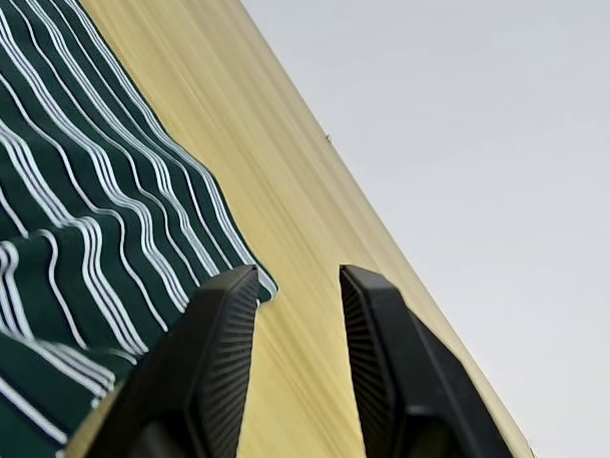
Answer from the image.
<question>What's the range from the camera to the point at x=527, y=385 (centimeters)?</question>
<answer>58.8cm</answer>
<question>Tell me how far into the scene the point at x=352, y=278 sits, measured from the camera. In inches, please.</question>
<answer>3.3in</answer>
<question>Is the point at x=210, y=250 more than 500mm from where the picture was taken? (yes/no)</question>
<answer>no</answer>
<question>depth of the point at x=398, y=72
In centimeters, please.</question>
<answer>59.0cm</answer>
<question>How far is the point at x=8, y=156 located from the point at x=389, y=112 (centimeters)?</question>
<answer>59.2cm</answer>
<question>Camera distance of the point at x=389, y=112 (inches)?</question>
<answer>24.0in</answer>
